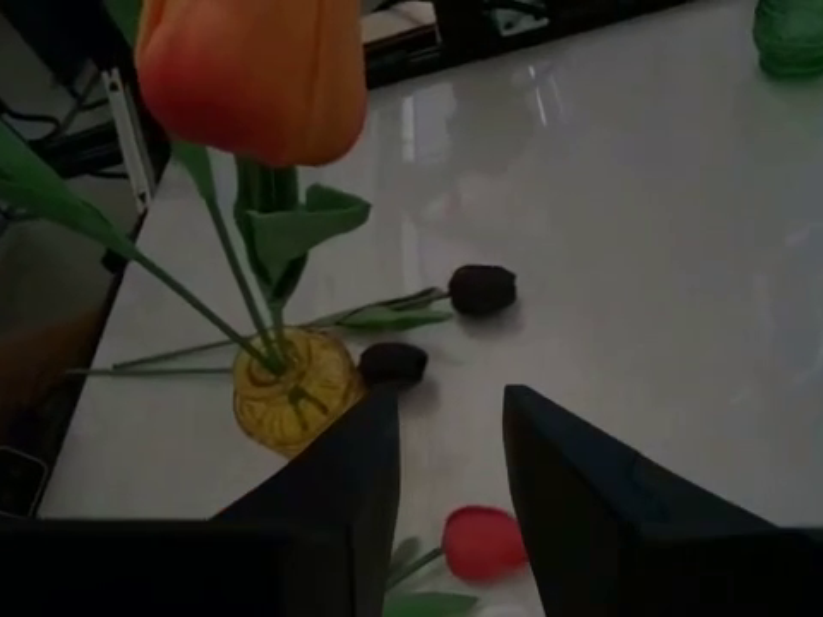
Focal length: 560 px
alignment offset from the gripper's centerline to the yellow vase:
Left by 6.9 centimeters and down by 8.9 centimeters
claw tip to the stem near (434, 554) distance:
22.0 centimeters
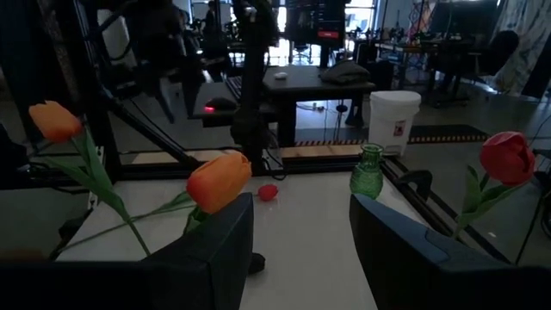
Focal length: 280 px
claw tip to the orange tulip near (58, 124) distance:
29.6 centimeters
